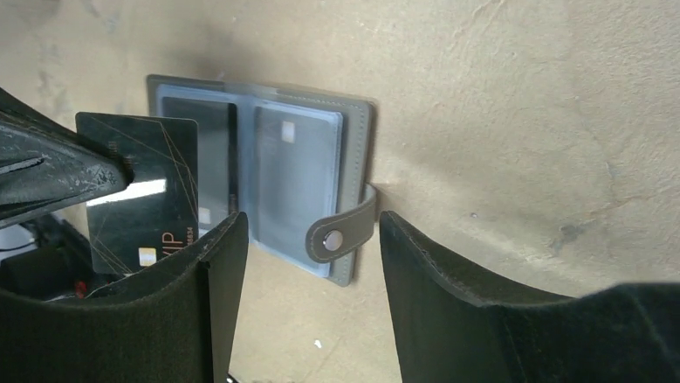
Query: Horizontally in the image, which side of the black VIP card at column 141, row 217 is the gripper on?
Result: Right
Query: To reach the card holder at column 303, row 195, does the black VIP card need to go left or right, judging by the image?
Result: Right
Query: Would the gripper's fingertips stop short of the black VIP card on a forward move of 0.4 inches? True or false?
Result: True
